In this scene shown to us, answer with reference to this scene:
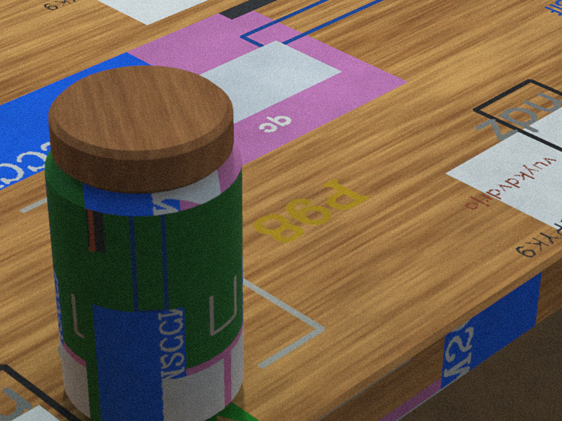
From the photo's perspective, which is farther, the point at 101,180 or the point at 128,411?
the point at 128,411

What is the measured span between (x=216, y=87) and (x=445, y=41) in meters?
0.29

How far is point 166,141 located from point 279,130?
0.744 ft

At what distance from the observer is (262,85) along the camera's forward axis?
2.370 ft

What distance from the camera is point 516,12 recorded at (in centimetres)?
78.6

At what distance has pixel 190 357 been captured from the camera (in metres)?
0.50

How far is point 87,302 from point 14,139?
20.5 cm

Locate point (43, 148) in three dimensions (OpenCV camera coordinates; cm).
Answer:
(-10.1, -2.7, 67.5)

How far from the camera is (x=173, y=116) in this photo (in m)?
0.48

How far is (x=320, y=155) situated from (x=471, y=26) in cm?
14.4

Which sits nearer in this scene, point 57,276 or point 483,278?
point 57,276

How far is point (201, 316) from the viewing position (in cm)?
49.6

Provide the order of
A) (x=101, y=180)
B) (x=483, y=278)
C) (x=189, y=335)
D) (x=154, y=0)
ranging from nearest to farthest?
(x=101, y=180) < (x=189, y=335) < (x=483, y=278) < (x=154, y=0)

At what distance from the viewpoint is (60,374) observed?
0.55 m

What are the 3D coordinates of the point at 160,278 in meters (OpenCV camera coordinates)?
(-0.037, 0.021, 0.481)

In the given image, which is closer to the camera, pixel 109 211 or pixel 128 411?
pixel 109 211

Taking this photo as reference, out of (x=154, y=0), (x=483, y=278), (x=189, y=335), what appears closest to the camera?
(x=189, y=335)

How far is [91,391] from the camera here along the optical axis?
0.51 m

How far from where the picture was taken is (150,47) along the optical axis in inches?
29.64

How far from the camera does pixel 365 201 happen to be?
25.25 inches

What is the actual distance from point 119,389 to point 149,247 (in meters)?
0.06

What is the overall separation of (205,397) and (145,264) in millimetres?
61

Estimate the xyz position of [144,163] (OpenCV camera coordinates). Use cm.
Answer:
(-4.0, -1.4, 46.1)
